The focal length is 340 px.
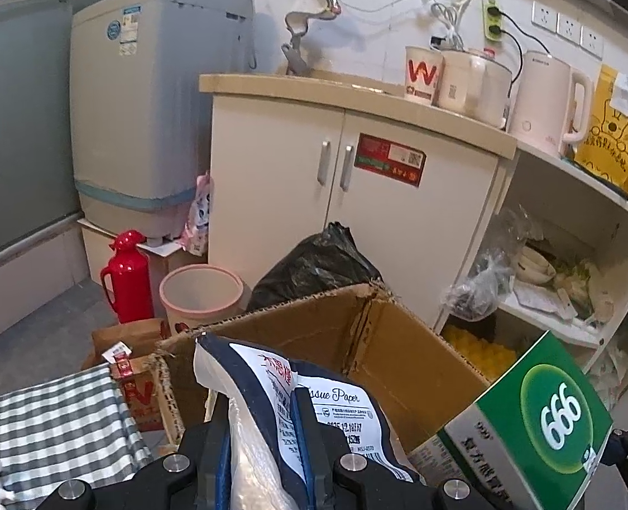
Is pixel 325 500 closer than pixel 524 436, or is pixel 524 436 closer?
pixel 325 500

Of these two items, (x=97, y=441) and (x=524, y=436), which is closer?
(x=524, y=436)

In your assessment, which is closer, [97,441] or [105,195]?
[97,441]

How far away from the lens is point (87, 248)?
1125mm

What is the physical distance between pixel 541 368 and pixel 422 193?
0.599m

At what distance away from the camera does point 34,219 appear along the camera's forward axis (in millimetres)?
920

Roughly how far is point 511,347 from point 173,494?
124.3cm

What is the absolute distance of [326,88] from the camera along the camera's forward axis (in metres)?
0.677

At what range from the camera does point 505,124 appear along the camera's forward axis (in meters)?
0.664

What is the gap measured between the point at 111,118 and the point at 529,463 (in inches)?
42.53

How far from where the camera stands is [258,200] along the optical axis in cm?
87.3

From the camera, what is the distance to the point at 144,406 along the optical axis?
2.142 feet

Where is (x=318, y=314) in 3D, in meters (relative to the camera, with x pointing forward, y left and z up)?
(0.307, -0.004, -0.053)

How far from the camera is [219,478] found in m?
0.065

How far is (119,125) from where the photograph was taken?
807 millimetres

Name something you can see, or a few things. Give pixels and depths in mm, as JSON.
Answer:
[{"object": "cabinet", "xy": [353, 174], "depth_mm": 749}, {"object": "open cardboard box", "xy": [392, 359], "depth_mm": 332}, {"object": "blue-and-white tissue paper pack", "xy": [275, 465], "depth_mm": 75}, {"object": "pink bin", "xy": [201, 297], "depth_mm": 953}, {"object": "checkered tablecloth", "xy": [40, 431], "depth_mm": 206}, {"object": "red thermos", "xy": [127, 286], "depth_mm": 859}]

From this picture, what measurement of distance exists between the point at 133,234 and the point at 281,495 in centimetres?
92.0

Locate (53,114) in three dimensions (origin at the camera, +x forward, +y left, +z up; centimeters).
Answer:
(85.2, 84.0, 52.8)
